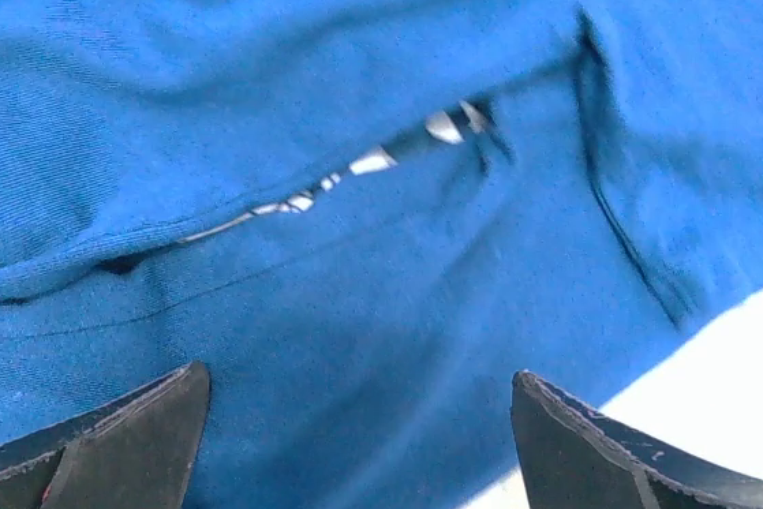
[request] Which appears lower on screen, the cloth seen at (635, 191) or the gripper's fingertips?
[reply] the gripper's fingertips
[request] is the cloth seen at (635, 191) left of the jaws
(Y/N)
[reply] N
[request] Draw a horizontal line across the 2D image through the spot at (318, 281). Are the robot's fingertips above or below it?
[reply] below
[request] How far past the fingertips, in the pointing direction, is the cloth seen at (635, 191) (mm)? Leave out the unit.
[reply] 76
